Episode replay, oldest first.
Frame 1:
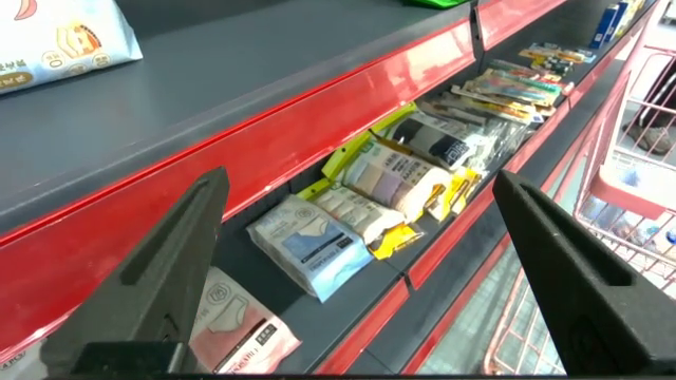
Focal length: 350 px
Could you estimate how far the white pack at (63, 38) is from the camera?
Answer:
19.4 centimeters.
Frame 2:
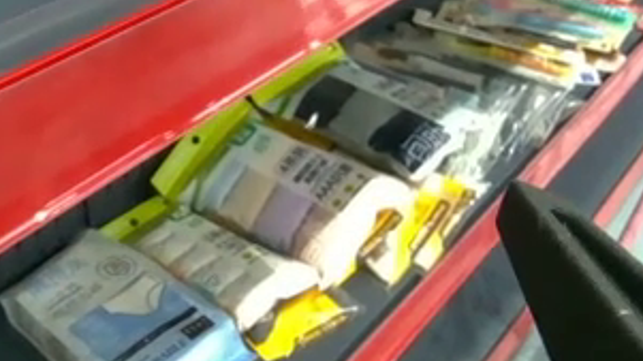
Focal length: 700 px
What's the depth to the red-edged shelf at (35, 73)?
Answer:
17.8 centimeters.
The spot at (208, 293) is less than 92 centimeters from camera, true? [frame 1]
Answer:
Yes.
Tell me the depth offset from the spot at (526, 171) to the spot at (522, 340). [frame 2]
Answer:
34.1 centimeters.
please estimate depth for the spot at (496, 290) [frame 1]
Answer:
109.1 centimeters.
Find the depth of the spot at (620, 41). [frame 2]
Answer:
111.3 centimeters.
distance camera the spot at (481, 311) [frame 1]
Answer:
104.4 centimeters.
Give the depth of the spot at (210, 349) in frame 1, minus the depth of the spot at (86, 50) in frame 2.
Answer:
27.7 centimeters.
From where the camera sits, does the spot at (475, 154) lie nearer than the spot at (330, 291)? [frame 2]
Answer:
No.
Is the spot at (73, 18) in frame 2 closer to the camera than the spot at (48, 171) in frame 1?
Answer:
No.
